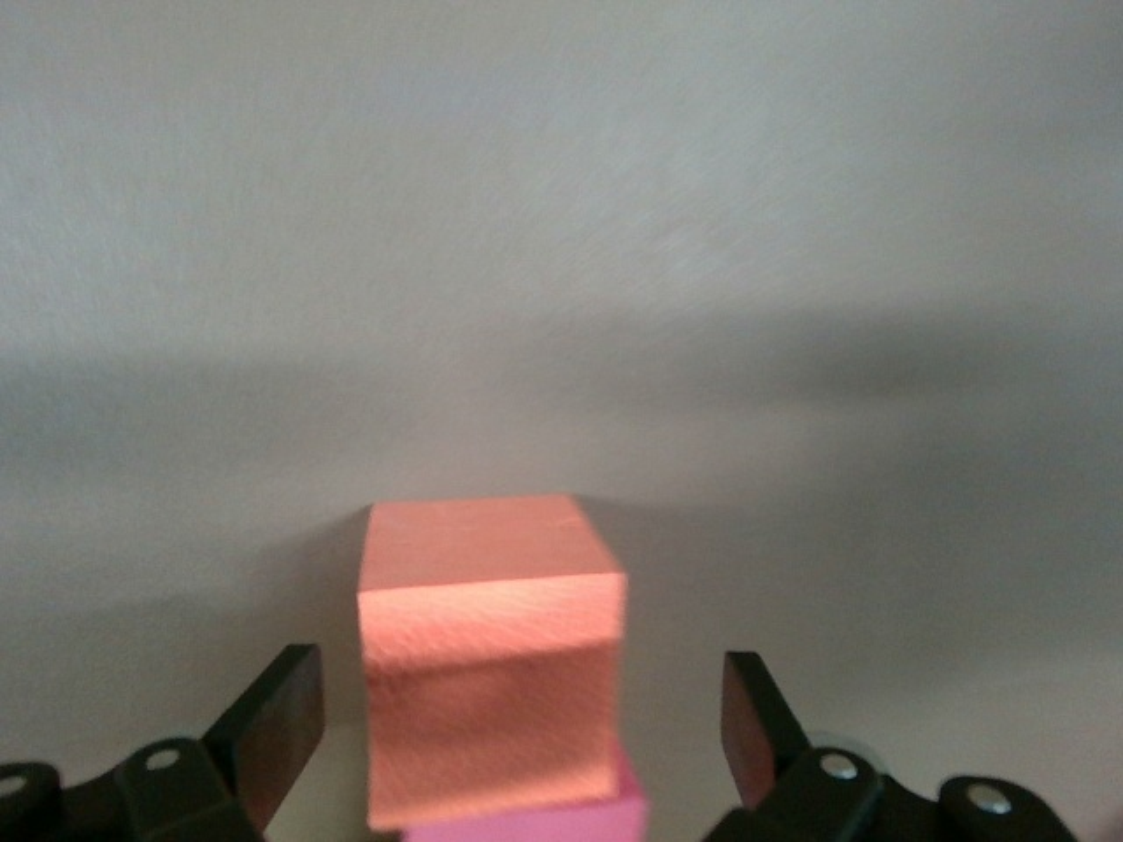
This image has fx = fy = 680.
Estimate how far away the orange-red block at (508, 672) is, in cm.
14.3
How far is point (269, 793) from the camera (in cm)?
12.3
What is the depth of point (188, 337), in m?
0.182
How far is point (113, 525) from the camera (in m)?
0.187
